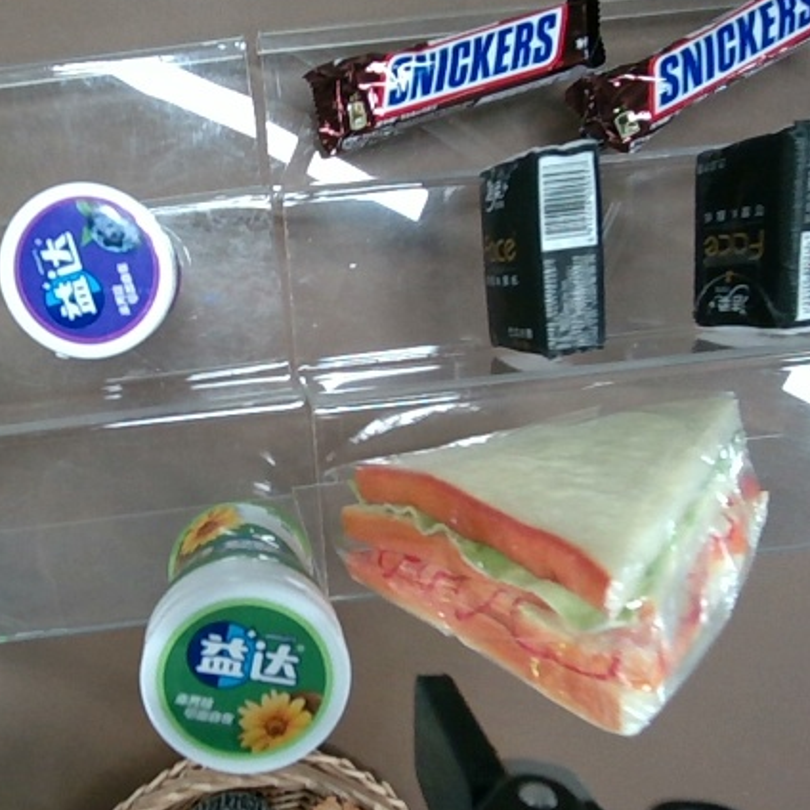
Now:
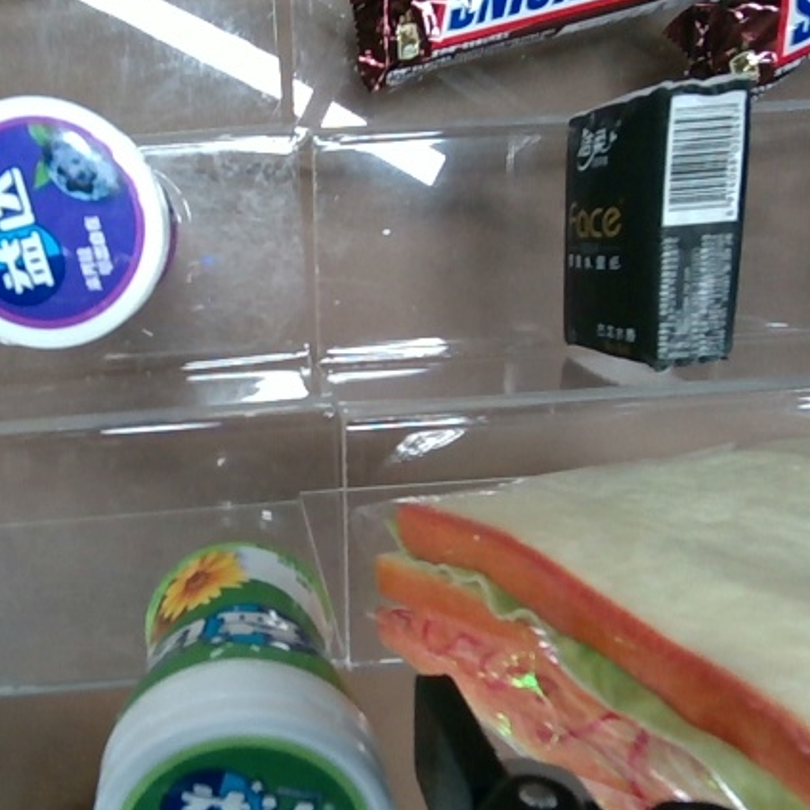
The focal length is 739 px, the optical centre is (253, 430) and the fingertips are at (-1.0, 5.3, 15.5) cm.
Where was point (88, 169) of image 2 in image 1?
[119, 230]
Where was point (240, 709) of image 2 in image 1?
[237, 582]
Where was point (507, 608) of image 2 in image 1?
[429, 525]
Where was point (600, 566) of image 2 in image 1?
[487, 486]
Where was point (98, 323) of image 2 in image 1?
[128, 339]
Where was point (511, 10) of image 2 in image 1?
[436, 88]
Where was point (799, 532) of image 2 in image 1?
[626, 457]
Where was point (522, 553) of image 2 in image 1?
[437, 485]
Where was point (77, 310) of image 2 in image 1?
[113, 329]
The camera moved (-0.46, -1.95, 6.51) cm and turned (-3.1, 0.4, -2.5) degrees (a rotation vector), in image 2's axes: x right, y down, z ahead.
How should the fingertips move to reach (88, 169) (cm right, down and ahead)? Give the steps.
Match in image 1: (119, 230)
Lens distortion: small
Corrected for the turn = (119, 230) rotated by (3.1, -0.4, 2.5) degrees = (121, 180)
Shift in x = 121 - 88 = 33 px
Pixels from centre = 121 - 253 = -132 px
Depth = (focal length × move right - pixels from centre × move ahead) / shift = (739 × (-0.46) - (-132) × 6.51) / 33 = (-339.94 - (-859.32)) / 33 = 519.38 / 33 = 15.7 cm
Right of the camera = (x - centre x) × depth / focal length = (88 - 253) × 15.7 / 739 = -3.5 cm
Down from the camera = (y - centre y) × depth / focal length = (169 - 430) × 15.7 / 739 = -5.5 cm
Offset = (right, down, depth) - fingertips = (-3.5, -5.5, 15.7) - (-1.0, 5.3, 15.5) = (-2.5, -10.8, 0.2) cm
Between the fingers? no
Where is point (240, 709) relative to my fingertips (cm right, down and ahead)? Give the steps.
Match in image 1: (237, 582)
Lens distortion: small
Corrected for the turn = (237, 582) rotated by (3.1, -0.4, 2.5) degrees = (226, 540)
Shift in y = 540 - 709 = -169 px
Pixels from centre = 540 - 430 = 110 px
Depth = (focal length × move down - pixels from centre × move ahead) / shift = (739 × (-1.95) - 110 × 6.51) / (-169) = (-1441.05 - 716.1) / (-169) = -2157.15 / (-169) = 12.8 cm
Right of the camera = (x - centre x) × depth / focal length = (240 - 253) × 12.8 / 739 = -0.2 cm
Down from the camera = (y - centre y) × depth / focal length = (709 - 430) × 12.8 / 739 = 4.8 cm
Offset = (right, down, depth) - fingertips = (-0.2, 4.8, 12.8) - (-1.0, 5.3, 15.5) = (0.8, -0.5, -2.7) cm
Between the fingers? maybe
